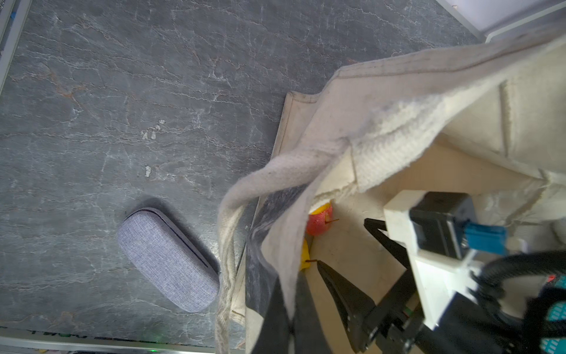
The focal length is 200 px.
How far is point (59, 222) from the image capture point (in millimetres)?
258

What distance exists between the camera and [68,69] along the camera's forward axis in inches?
9.78

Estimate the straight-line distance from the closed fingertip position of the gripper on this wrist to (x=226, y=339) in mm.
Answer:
265

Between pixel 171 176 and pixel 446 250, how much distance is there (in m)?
0.318

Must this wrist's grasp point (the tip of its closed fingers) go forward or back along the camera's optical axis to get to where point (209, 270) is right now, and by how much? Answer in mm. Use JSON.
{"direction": "forward", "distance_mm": 197}

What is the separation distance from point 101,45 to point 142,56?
0.152ft

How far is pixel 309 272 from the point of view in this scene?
33.7 centimetres

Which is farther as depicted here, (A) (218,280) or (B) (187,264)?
(A) (218,280)

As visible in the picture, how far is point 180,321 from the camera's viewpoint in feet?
1.060

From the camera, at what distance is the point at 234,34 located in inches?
11.78

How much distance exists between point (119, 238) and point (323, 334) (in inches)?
11.92

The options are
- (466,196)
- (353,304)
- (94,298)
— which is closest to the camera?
(466,196)

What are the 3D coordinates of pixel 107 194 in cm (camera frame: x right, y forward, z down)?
(-24.3, 27.0, 2.6)

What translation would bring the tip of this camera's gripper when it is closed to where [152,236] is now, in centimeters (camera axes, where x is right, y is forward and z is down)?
(-17.3, 16.6, 2.6)

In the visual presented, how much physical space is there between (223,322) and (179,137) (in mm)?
235

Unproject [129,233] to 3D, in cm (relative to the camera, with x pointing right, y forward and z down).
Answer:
(-20.3, 25.7, 7.1)

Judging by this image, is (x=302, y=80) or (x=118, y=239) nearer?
(x=118, y=239)

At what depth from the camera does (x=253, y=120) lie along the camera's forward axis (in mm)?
317

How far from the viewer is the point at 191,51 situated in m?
0.285

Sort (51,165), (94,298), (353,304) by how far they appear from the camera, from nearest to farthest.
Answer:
1. (353,304)
2. (51,165)
3. (94,298)

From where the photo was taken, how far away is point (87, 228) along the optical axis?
10.49 inches

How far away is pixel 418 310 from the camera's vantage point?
0.151 m

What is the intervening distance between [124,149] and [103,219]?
0.311 ft

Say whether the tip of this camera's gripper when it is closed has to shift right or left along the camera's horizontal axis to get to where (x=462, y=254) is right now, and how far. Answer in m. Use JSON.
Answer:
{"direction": "right", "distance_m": 0.111}

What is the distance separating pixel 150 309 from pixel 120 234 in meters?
0.121

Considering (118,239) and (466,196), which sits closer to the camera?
(466,196)

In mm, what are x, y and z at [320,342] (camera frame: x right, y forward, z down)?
(11, 60, 48)
